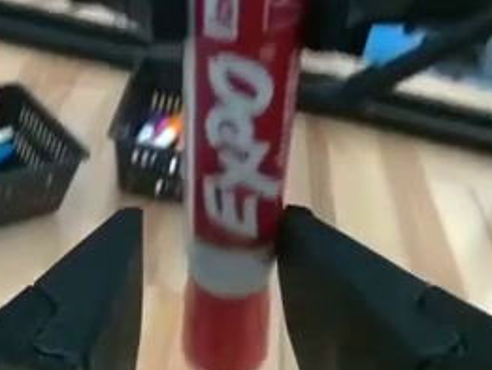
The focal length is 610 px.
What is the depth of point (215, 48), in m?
0.088
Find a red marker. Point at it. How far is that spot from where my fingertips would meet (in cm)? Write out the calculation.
Where the fingertips would meet: pixel (215, 239), depth: about 11.0 cm
Red marker: pixel (238, 110), depth: about 9.2 cm
Forward = object depth - fingertip depth = 9.2 - 11.0 = -1.8 cm
Right of the fingertips: about 0.2 cm
Down from the fingertips: about -2.2 cm
Total distance = sqrt(forward^2 + right^2 + down^2) = sqrt((-1.8)^2 + 0.2^2 + (-2.2)^2) = 2.8 cm
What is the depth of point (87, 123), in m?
0.543
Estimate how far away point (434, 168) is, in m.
0.575
